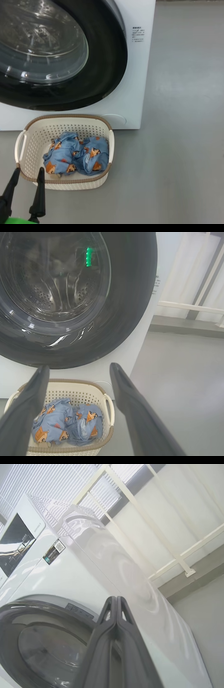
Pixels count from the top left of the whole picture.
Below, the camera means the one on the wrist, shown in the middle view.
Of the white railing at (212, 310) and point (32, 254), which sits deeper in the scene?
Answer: Probably the white railing at (212, 310).
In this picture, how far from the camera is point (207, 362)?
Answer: 118.3 cm from the camera.
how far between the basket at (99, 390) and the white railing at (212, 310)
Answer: Roughly 162.6 cm.
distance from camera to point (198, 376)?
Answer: It's about 100.1 cm away.
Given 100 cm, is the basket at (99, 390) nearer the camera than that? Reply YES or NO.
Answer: YES.
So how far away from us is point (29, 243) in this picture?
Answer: Roughly 33.1 cm.
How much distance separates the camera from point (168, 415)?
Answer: Around 68.7 cm.
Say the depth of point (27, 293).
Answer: 39.5 cm.
